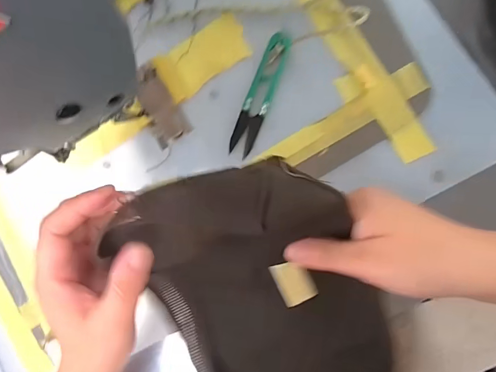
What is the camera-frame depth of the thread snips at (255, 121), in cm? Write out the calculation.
Opposite edges: (282, 31), (231, 153)
True span across the line of sight ≈ 11.1 cm
Span in the image = sqrt((282 - 231)^2 + (153 - 31)^2) = 132 px
Focal length ≈ 370 px
Depth = focal length * true span / span in the image = 370 * 11.1 / 132 = 31.1 cm
